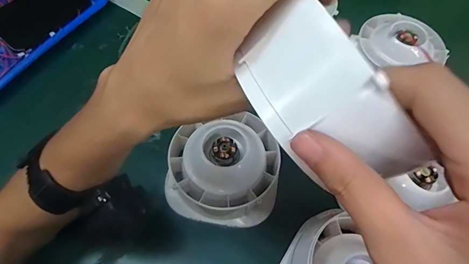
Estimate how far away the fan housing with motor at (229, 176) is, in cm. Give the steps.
Edge pixels: (167, 165), (280, 165)
Actual size ≈ 13.4 cm
Apparent size = 280 - 167 = 113 px
Focal length ≈ 310 px
Distance = focal length × actual size / apparent size = 310 × 13.4 / 113 = 36.8 cm
